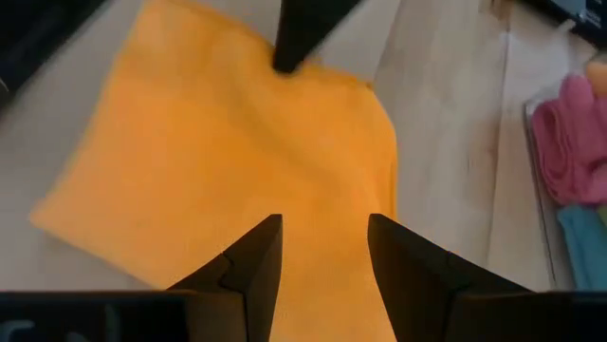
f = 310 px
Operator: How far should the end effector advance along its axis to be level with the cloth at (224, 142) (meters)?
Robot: approx. 0.087 meters
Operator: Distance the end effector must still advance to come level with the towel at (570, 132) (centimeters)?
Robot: approx. 16.6 centimeters
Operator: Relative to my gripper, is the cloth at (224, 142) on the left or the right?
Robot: left
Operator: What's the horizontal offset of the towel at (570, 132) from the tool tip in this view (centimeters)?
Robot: 22.3 centimeters to the right
